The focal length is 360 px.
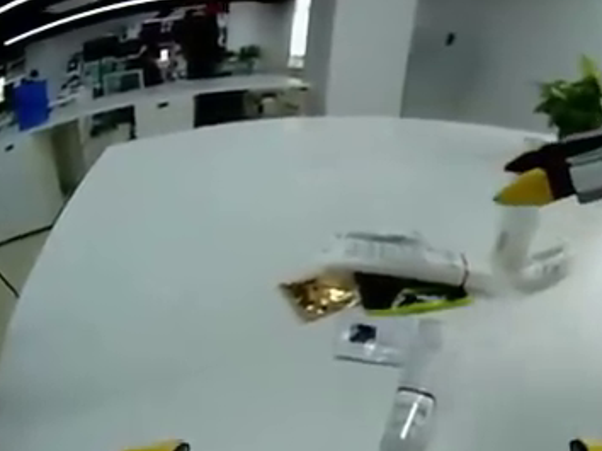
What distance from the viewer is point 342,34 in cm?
253.6

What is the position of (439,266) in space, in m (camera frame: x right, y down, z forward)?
(0.143, 0.040, 0.352)

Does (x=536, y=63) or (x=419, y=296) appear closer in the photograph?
(x=419, y=296)

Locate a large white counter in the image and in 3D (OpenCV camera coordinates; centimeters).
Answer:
[216,232], at (-11.4, 0.6, 47.8)

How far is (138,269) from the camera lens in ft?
1.33

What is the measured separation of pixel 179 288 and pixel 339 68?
2.70 m

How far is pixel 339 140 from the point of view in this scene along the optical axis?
919mm

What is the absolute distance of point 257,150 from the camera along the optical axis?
82.2 cm

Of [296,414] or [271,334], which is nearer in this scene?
[296,414]

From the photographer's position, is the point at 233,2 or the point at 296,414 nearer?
the point at 296,414

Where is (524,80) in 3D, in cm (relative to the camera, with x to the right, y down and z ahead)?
(161.9, -120.8, 223.0)

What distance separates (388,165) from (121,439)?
67.4 centimetres

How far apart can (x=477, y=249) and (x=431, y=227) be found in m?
0.08

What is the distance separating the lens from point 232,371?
0.27 m

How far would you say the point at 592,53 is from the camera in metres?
1.63

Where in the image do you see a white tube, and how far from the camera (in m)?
[400,256], 0.363 m

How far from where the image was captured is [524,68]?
219.9cm

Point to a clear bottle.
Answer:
[410,405]

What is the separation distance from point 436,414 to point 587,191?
0.21 m

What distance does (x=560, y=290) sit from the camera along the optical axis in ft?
1.17

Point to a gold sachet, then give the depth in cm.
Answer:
(320, 295), 35.5 cm

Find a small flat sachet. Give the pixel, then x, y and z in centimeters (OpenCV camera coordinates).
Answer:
(368, 341), at (5.7, 10.0, 29.6)

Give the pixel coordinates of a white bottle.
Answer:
[519,242]
